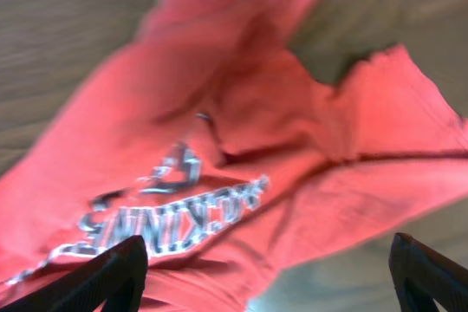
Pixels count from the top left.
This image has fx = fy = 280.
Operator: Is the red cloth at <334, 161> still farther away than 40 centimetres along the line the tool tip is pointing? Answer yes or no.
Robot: No.
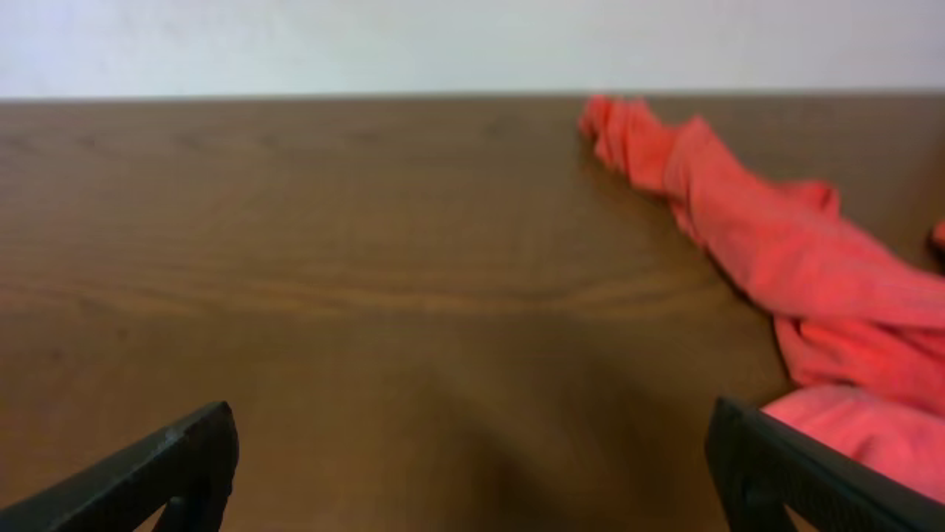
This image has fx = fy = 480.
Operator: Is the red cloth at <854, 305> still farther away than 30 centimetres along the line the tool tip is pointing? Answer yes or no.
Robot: No.
